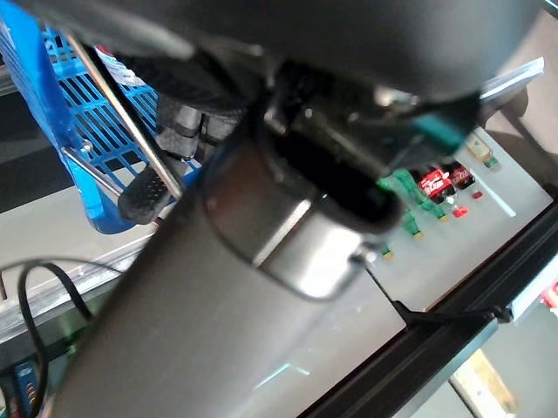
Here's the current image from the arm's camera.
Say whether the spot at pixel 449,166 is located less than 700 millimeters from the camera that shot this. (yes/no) no
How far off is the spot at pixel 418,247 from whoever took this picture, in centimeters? approximately 81 centimeters
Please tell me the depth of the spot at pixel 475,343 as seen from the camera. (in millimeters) approximately 460 millimeters
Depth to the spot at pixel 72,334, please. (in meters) approximately 0.53 meters
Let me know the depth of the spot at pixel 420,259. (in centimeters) approximately 80 centimeters
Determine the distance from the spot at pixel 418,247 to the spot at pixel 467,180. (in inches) approximately 13 inches
